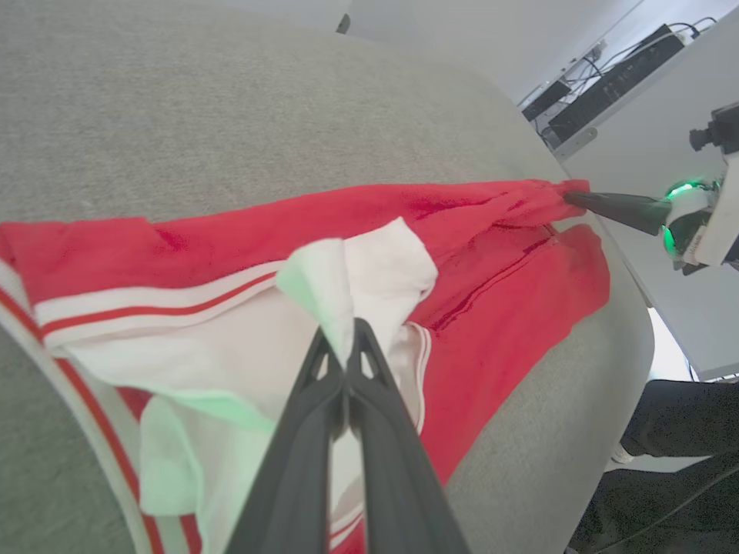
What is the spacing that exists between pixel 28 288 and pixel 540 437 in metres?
0.307

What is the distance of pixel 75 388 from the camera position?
0.119 meters

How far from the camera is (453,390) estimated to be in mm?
217

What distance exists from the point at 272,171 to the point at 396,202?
8.2cm

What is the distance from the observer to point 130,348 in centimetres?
12.2

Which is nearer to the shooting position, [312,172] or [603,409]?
[312,172]

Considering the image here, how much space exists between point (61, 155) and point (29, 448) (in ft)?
0.395

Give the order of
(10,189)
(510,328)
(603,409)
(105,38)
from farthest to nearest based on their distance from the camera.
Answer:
(603,409) → (510,328) → (105,38) → (10,189)

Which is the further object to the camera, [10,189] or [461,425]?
[461,425]

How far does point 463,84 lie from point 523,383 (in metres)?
0.413

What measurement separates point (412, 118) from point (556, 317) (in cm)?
22.1

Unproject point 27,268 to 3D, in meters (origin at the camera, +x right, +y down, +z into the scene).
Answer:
(-0.116, -0.003, 0.119)

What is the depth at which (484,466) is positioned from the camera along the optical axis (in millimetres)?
226

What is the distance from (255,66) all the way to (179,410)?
9.57 inches

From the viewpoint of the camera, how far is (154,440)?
0.119m

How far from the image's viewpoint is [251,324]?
0.160 metres

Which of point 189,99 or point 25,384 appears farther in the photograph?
point 189,99

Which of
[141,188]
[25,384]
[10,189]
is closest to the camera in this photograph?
[25,384]

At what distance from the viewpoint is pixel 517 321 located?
0.291 m

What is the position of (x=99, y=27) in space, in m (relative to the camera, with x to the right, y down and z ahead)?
(-0.153, -0.143, 0.205)

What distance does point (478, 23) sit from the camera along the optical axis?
861 millimetres

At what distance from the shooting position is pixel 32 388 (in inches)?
4.50

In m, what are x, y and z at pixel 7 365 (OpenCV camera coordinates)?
(-0.120, 0.029, 0.113)
